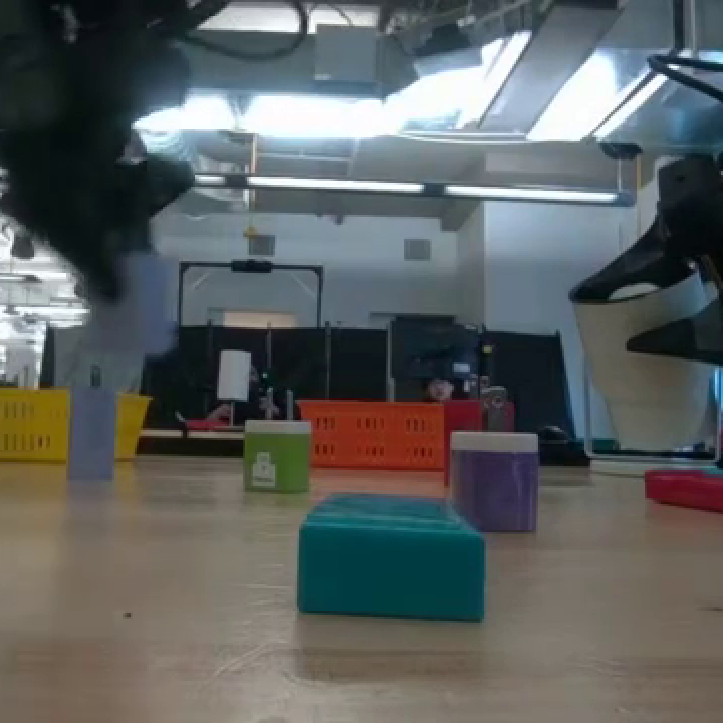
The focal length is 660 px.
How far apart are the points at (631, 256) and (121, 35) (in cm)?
37.3
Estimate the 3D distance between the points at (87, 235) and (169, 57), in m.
0.106
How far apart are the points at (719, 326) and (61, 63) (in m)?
0.488
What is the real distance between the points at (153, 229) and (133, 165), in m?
0.048
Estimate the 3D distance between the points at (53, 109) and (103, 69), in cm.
3.6
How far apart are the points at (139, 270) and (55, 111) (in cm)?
9.5
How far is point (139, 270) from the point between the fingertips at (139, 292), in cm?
2.0
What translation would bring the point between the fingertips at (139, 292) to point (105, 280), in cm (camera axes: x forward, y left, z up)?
-1.5, 1.5, 0.5
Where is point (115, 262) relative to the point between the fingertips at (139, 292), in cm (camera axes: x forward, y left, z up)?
-2.0, 0.8, 1.4
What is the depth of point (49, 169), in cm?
33.2
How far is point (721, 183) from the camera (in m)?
0.473
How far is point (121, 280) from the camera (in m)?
0.357
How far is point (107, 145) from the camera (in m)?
0.395
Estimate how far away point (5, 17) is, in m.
0.363
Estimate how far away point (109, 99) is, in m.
0.357
